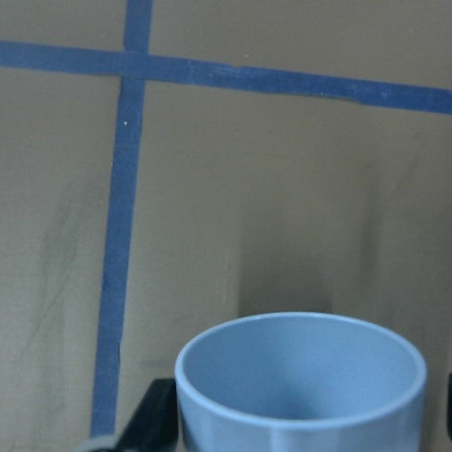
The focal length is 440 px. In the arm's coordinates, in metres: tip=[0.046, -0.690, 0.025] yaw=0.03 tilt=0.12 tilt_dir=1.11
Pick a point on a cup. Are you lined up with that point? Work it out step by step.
Cup: pixel (282, 381)
Where the gripper would land: (309, 384)
Gap right in the image ≈ -0.009 m
Gap up in the image ≈ -0.003 m
Image right, in the arm's axes = (cos(yaw), sin(yaw)) = (cos(0.03), sin(0.03)) = (1.000, 0.030)
Image up, in the arm's axes = (-sin(yaw), cos(yaw)) = (-0.030, 1.000)
Move = gap right × image right + gap up × image up = -0.009 × (1.000, 0.030) + (-0.003) × (-0.030, 1.000) = (-0.009, -0.003) m
New position = tip + move = (0.046, -0.690) + (-0.009, -0.003) = (0.037, -0.693) m
Distance to move = √((-0.009)² + (-0.003)²) = 0.009 m
Lined up (within 0.02 m)? 0.009 < 0.02, so yes
